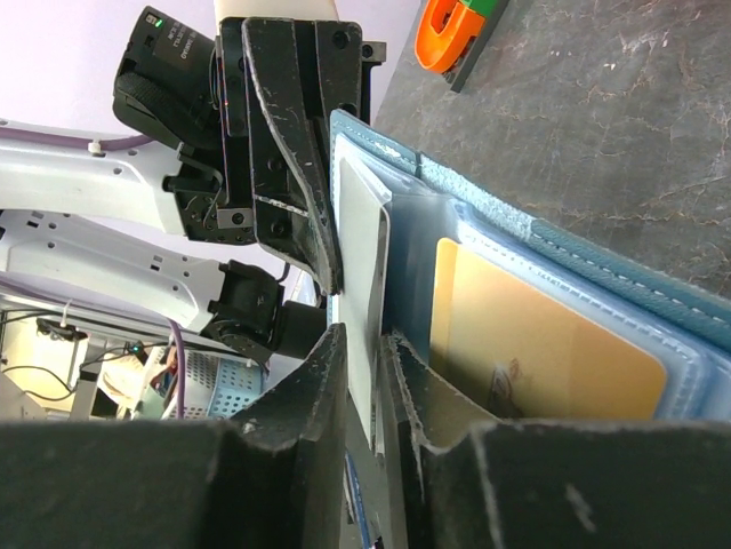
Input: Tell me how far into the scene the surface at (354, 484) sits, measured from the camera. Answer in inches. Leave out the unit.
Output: 16.1
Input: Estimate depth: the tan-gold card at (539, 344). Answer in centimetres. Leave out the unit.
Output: 9.0
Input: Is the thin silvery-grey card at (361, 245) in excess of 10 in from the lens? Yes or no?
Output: no
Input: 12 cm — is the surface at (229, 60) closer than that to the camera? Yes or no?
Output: no
